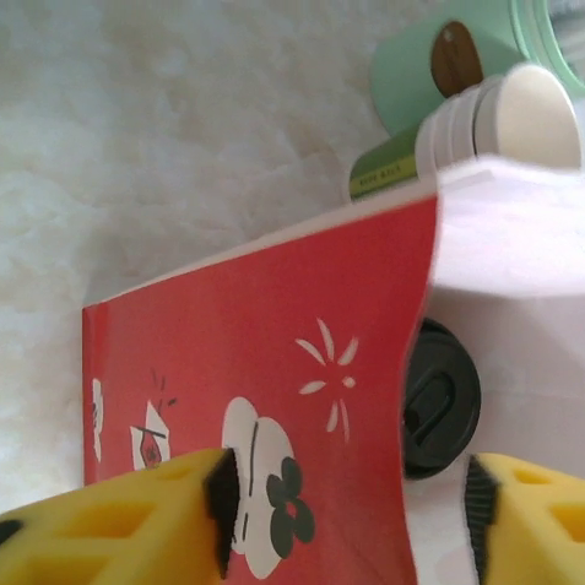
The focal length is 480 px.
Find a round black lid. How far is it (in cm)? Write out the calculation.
Location: (443, 399)
Endpoints: (436, 473), (448, 330)
Size in pixels = √((448 − 436)² + (473 − 330)²) = 144 px
Physical size ≈ 7.9 cm
Distance = focal length × physical size / size in pixels = 480 × 7.9 / 144 = 26.3 cm
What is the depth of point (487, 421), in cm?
28.7
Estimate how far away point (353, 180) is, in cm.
36.5
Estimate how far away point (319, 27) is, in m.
0.373
